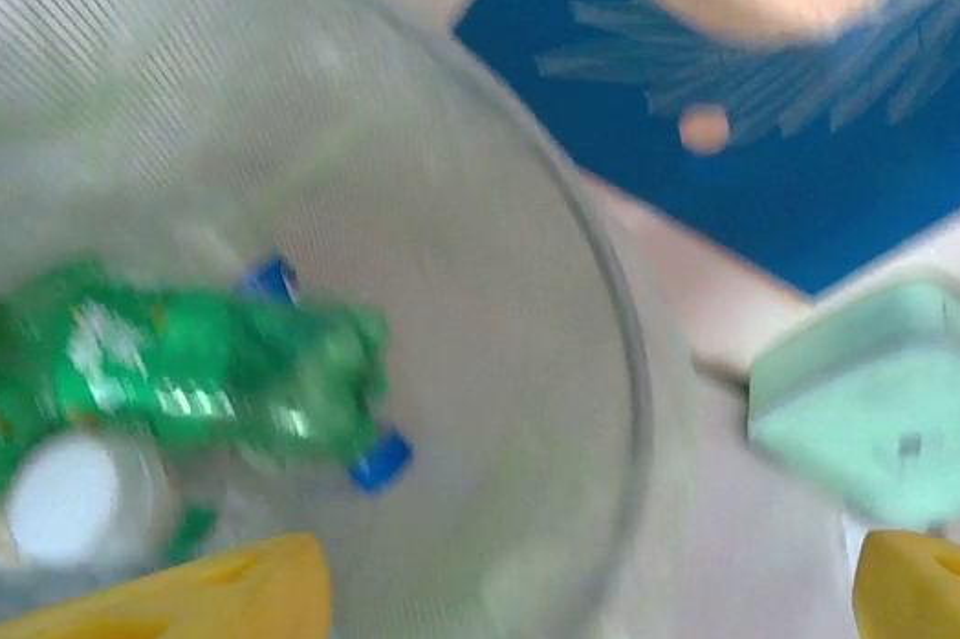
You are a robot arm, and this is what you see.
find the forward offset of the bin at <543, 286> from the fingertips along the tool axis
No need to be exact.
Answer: 196 millimetres
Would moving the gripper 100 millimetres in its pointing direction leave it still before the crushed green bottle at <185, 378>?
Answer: yes
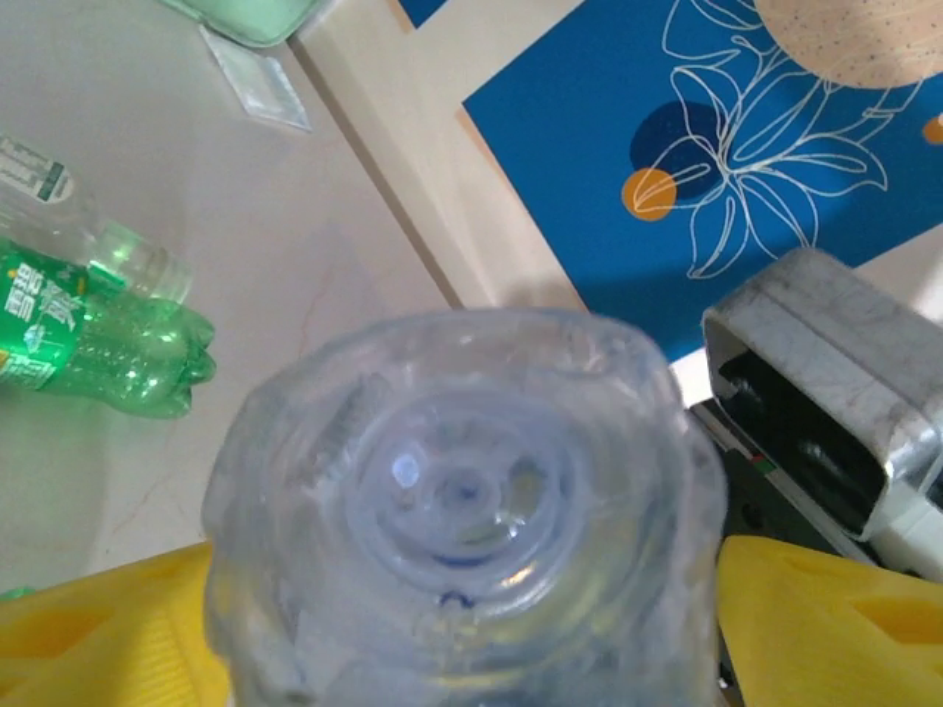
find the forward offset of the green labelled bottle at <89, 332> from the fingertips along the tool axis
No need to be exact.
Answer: 166 millimetres
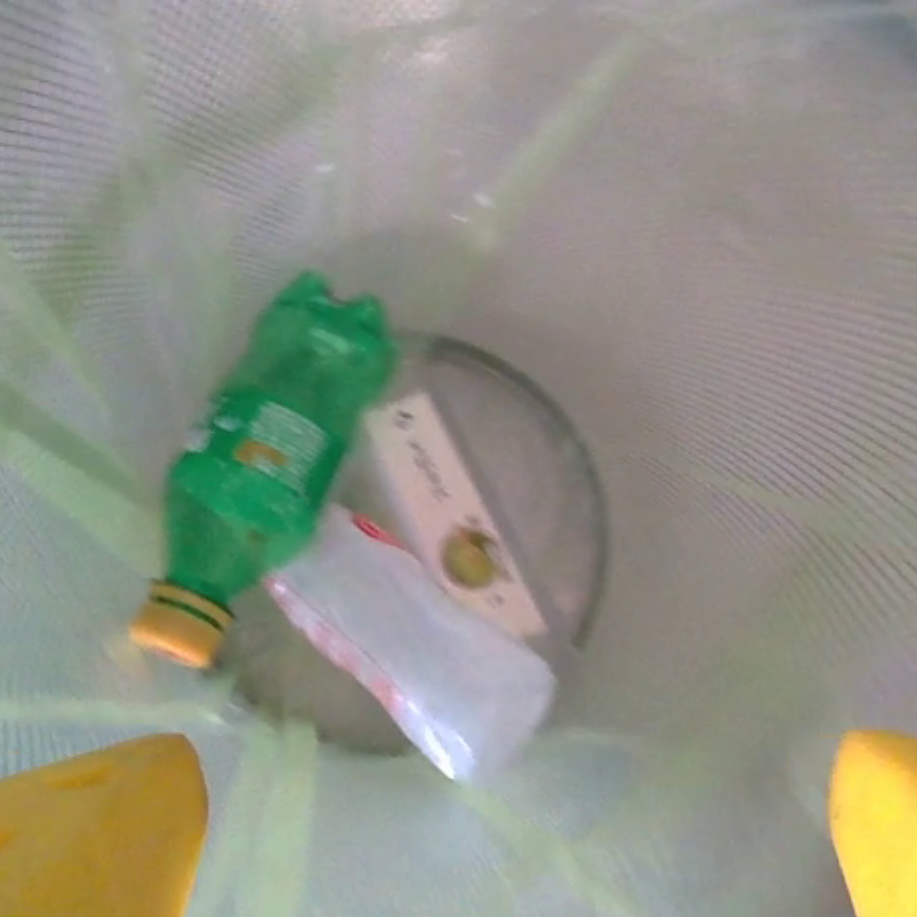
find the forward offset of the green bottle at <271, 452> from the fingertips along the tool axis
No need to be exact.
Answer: 191 millimetres
